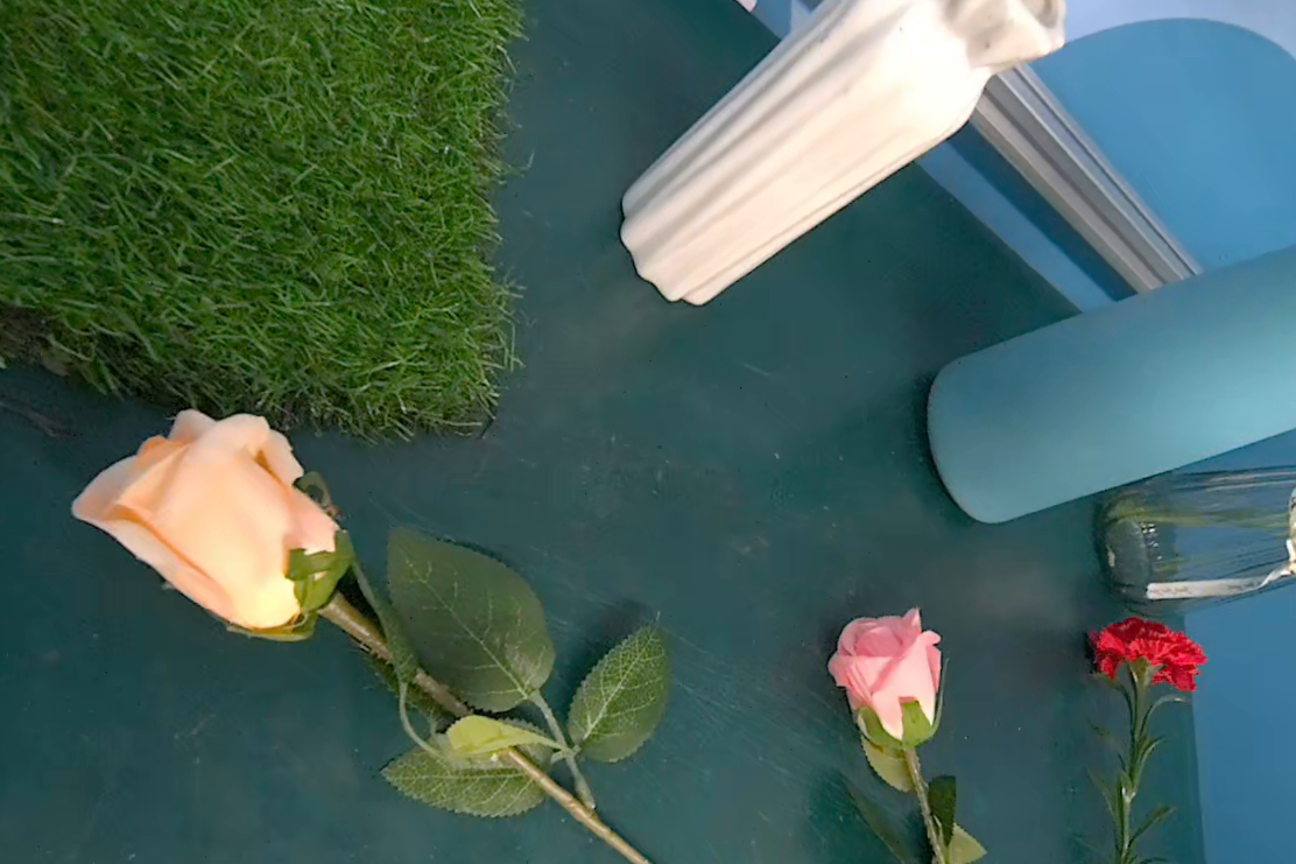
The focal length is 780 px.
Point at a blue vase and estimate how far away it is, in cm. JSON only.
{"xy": [1187, 373], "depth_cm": 36.1}
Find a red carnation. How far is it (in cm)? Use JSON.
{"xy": [1140, 640], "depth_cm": 51.5}
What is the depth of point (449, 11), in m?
0.285
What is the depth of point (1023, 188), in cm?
50.9
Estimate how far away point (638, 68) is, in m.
0.357
